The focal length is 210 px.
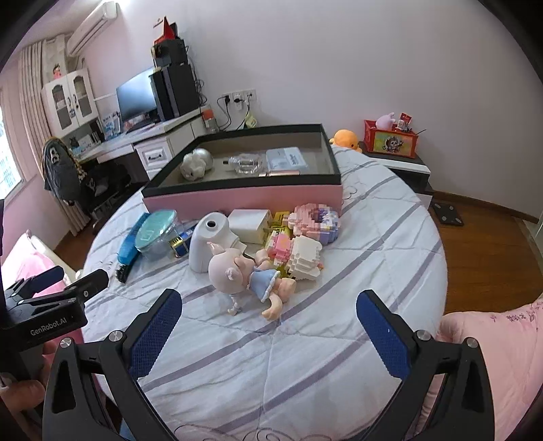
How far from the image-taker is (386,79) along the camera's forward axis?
903 mm

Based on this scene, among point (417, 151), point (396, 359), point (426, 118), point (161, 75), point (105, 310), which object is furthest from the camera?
point (417, 151)

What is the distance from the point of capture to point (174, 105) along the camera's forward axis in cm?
104.3

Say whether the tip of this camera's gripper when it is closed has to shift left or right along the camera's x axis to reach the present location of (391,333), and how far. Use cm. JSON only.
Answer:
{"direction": "right", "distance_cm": 5.0}

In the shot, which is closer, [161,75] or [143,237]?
[143,237]

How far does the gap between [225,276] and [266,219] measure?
97 mm

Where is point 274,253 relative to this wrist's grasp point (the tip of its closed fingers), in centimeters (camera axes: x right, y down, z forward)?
(0.5, -1.8, 5.9)

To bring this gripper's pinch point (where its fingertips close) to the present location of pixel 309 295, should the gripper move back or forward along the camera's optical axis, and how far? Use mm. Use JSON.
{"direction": "forward", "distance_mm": 50}

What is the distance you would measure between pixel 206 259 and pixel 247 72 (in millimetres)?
1424

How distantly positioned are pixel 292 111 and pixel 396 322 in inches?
57.23

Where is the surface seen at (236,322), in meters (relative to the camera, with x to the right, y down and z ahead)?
(-0.028, 0.079, 0.169)

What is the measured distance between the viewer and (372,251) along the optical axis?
0.666 feet

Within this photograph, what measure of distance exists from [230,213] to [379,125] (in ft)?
3.999

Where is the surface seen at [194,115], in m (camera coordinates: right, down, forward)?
(-0.493, -0.789, 1.186)

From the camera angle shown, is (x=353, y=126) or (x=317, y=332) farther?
(x=353, y=126)

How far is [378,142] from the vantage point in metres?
1.040

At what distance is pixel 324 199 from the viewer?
240 millimetres

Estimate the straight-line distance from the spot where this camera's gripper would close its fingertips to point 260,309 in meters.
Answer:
0.058

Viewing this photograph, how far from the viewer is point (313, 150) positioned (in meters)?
0.411

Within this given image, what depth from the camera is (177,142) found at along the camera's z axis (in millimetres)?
1089

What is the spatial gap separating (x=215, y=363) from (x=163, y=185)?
0.291m

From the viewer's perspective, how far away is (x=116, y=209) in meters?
1.630

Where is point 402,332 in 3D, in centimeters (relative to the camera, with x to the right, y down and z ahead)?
(5.4, 4.0, 6.5)

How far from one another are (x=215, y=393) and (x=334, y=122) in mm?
1483

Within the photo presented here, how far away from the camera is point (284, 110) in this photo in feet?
4.094

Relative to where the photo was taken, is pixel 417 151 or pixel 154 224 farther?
pixel 417 151

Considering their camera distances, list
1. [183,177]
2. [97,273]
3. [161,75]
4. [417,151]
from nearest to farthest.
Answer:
[97,273] < [183,177] < [161,75] < [417,151]
